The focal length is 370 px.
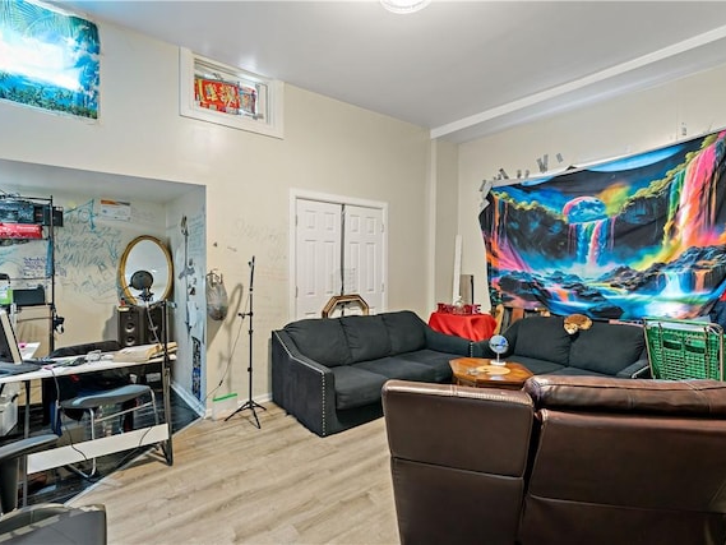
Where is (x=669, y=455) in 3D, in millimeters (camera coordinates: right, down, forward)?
(1110, 664, 1404)

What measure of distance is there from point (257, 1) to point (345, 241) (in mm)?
2417

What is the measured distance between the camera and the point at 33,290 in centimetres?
331

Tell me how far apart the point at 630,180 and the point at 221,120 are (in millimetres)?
4039

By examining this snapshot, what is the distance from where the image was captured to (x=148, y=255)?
4.21 meters

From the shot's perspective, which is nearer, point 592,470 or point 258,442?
point 592,470

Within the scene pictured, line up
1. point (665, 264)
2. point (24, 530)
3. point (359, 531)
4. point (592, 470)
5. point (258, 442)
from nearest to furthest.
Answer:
point (24, 530), point (592, 470), point (359, 531), point (258, 442), point (665, 264)

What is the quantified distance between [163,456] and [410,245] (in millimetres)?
3615

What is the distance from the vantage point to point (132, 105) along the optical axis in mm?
2948

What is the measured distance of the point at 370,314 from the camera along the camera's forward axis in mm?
4667

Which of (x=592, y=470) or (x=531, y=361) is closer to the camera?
(x=592, y=470)

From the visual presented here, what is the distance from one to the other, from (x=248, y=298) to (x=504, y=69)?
3300mm

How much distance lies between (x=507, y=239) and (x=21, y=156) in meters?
4.81

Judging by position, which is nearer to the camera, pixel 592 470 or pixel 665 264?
pixel 592 470

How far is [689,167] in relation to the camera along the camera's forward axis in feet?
11.4

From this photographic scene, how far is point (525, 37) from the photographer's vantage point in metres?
3.12

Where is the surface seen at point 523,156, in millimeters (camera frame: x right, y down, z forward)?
(2002, -1452, 4766)

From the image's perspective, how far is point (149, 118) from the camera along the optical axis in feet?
9.98

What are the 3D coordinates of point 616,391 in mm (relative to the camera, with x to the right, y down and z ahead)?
(978, 459, 1485)

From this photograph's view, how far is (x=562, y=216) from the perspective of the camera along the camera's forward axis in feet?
14.2

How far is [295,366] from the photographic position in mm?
3344

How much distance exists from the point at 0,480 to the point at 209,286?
210 cm

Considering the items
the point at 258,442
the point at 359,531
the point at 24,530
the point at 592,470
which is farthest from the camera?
the point at 258,442
